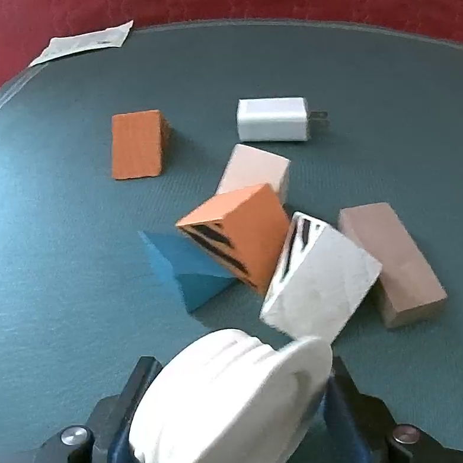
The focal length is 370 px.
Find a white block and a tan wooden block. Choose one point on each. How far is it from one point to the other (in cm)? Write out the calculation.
White block: at (322, 278), depth ≈ 13.3 cm
Tan wooden block: at (411, 292), depth ≈ 13.8 cm
Gap in the image plane ≈ 4.1 cm
Depth gap = 13.8 − 13.3 = 0.5 cm
Total distance = √(gap in the image plane² + depth gap²) = √(4.1² + 0.5²) = 4.1 cm
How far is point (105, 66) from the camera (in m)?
0.37
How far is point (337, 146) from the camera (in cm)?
23.0
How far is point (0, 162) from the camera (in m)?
0.25
